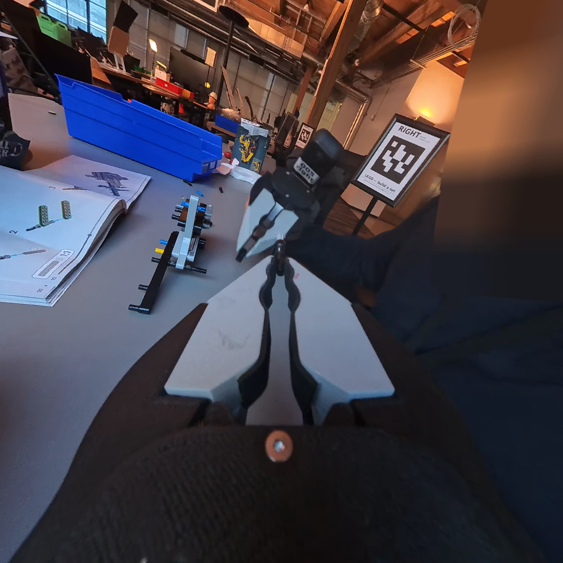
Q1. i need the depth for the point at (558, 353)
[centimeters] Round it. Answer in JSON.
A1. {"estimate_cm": 19}

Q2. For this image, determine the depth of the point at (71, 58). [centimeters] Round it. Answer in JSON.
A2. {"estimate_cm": 202}

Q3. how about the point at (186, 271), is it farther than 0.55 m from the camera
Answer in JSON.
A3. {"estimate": false}

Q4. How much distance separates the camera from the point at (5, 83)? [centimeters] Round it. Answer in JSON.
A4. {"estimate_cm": 27}

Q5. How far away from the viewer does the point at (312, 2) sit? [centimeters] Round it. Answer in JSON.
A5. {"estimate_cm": 481}

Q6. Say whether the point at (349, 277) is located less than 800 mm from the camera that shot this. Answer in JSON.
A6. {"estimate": true}

